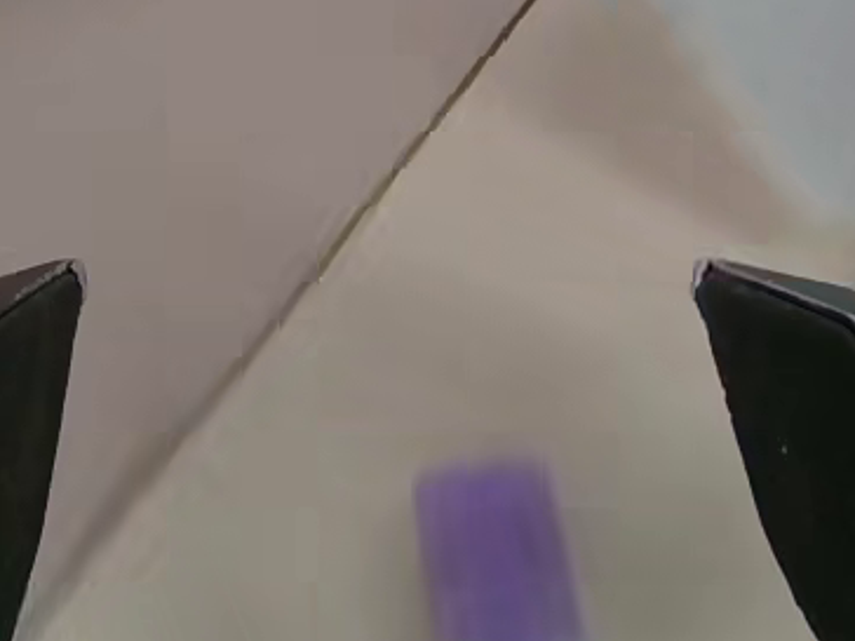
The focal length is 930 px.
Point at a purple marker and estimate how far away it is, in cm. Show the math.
Pixel: (508, 621)
Edge pixels: (439, 630), (578, 612)
Size in the image = √((578 − 439)² + (630 − 612)²) = 140 px
Physical size ≈ 2.5 cm
Distance = focal length × physical size ÷ size in the image = 930 × 2.5 ÷ 140 = 16.6 cm
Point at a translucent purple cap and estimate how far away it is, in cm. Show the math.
Pixel: (487, 515)
Edge pixels: (425, 572), (564, 546)
Size in the image = √((564 − 425)² + (572 − 546)²) = 141 px
Physical size ≈ 2.6 cm
Distance = focal length × physical size ÷ size in the image = 930 × 2.6 ÷ 141 = 17.1 cm
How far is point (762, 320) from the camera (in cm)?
9.0
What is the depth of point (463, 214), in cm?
22.9
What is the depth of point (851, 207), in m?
0.176
